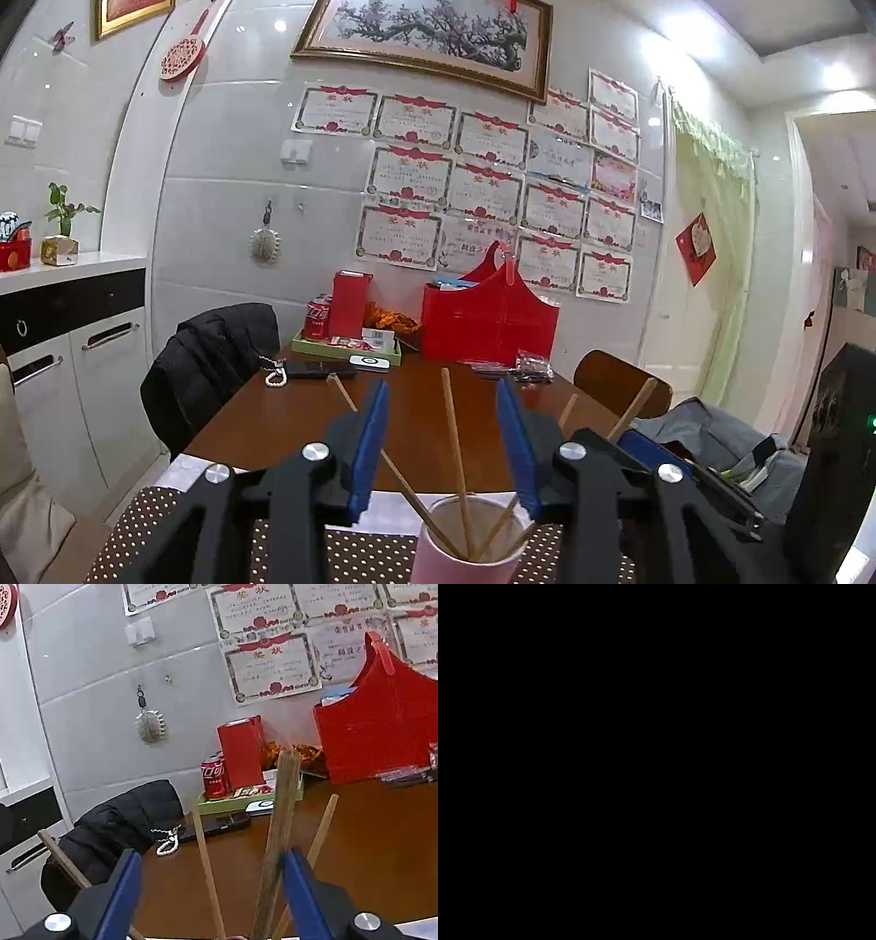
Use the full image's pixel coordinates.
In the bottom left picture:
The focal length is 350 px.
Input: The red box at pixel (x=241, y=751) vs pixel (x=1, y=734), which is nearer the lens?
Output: red box at pixel (x=241, y=751)
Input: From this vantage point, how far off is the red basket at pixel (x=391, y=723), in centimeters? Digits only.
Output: 83.7
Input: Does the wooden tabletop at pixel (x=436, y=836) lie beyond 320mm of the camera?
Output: Yep
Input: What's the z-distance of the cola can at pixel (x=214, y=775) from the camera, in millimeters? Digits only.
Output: 1028
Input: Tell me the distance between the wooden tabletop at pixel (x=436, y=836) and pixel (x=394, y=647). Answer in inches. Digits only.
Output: 29.5
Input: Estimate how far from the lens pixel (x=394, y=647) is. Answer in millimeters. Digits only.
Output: 999
